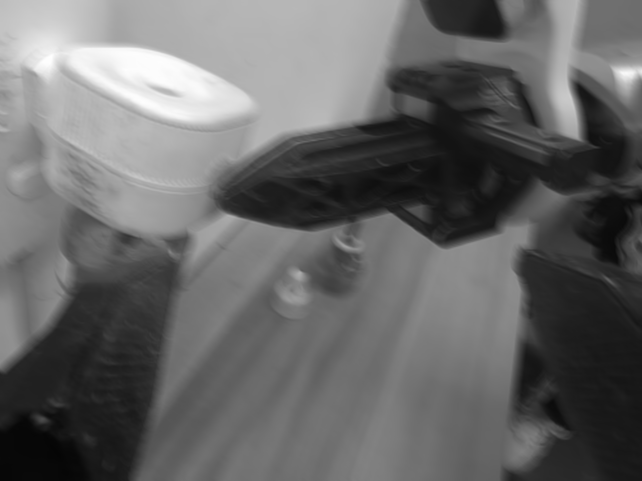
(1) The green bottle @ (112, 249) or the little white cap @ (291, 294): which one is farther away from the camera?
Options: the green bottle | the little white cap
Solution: the little white cap
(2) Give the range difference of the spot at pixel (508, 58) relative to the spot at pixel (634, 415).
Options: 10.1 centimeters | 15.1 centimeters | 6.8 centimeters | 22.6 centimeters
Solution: 10.1 centimeters
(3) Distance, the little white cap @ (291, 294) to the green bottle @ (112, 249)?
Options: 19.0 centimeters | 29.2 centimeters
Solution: 29.2 centimeters
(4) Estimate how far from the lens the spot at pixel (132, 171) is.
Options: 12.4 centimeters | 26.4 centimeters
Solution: 12.4 centimeters
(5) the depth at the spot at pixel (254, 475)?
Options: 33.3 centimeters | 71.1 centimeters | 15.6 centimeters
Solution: 33.3 centimeters
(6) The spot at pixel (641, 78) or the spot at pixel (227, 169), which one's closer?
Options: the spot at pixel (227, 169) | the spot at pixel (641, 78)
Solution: the spot at pixel (227, 169)
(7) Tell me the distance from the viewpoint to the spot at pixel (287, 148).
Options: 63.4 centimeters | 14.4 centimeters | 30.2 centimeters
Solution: 14.4 centimeters
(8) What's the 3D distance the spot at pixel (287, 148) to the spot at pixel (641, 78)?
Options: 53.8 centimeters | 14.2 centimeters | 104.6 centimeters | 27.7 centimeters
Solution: 14.2 centimeters
